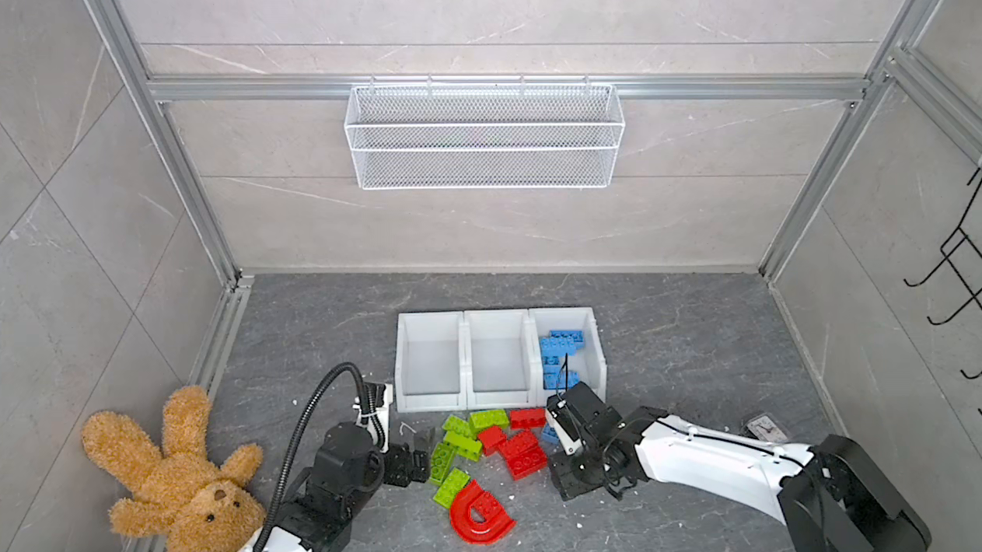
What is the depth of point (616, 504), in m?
0.903
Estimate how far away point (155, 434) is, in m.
0.897
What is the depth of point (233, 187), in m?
1.098
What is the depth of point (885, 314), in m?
0.949
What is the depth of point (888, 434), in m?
0.939
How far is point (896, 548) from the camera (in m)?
0.471
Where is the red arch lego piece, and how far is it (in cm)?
(478, 516), 88.8 cm
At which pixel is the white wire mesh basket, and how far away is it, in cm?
(495, 122), 133.6 cm
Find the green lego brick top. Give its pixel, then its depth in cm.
(479, 420), 96.8 cm
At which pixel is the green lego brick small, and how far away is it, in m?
(445, 495), 0.903 m
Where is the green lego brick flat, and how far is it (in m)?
(452, 424), 0.989 m
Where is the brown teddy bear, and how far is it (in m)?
(207, 511), 0.796 m
